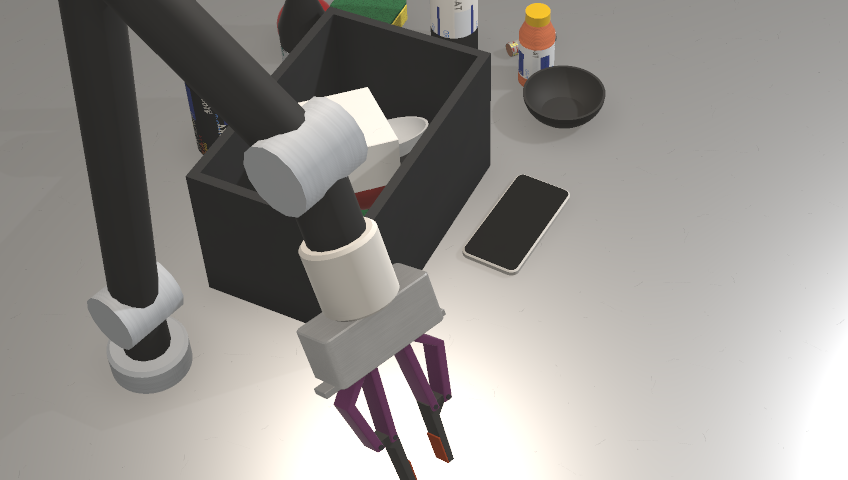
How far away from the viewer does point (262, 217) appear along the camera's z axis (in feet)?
4.62

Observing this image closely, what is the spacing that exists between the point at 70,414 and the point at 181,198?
12.35 inches

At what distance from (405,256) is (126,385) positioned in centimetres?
31.6

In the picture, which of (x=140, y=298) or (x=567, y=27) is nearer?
(x=140, y=298)

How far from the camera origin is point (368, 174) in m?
1.48

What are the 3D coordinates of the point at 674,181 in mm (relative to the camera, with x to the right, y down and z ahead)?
(289, -67, 1634)

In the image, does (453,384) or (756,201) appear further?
(756,201)

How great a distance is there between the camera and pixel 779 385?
4.699 ft

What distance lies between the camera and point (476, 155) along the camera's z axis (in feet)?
5.25

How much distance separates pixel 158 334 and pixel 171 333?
4.2 centimetres

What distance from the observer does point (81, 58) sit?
1104mm

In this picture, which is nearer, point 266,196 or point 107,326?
point 266,196

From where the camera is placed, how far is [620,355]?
146.4 cm

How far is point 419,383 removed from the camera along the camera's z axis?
1167 millimetres

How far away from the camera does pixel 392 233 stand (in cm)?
143.1

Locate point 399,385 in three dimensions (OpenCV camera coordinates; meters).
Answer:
(-0.025, 0.149, 1.446)

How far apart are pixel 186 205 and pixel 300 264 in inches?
10.02
